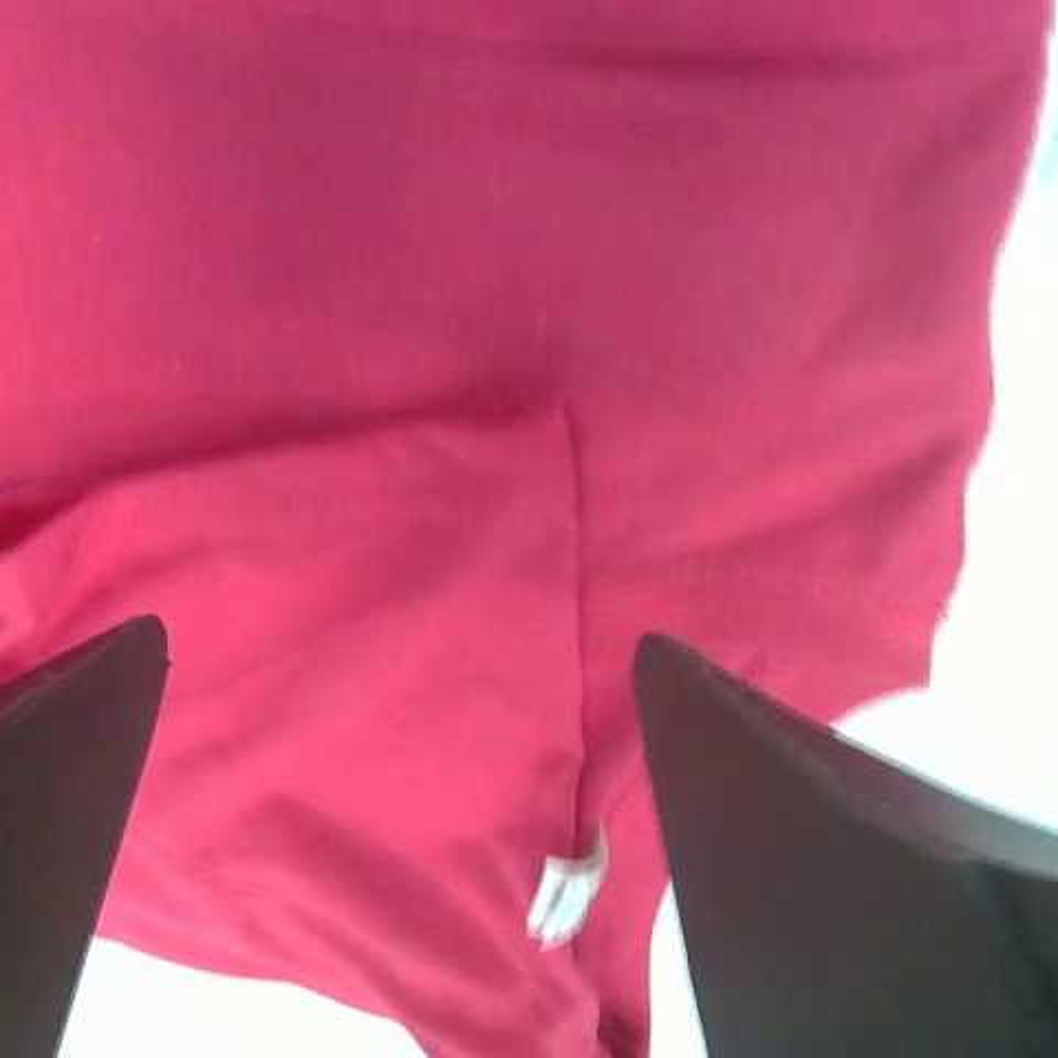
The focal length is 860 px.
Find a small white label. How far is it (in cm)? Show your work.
Position in the image: (567, 900)
Opposite edges: (540, 873), (593, 896)
Size in the image = sqrt((593 - 540)^2 + (896 - 873)^2) = 58 px
Physical size ≈ 1.7 cm
Depth = focal length * physical size / size in the image = 860 * 1.7 / 58 = 25.2 cm
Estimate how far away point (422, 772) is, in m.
0.22
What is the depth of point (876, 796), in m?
0.09
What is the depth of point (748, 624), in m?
0.19
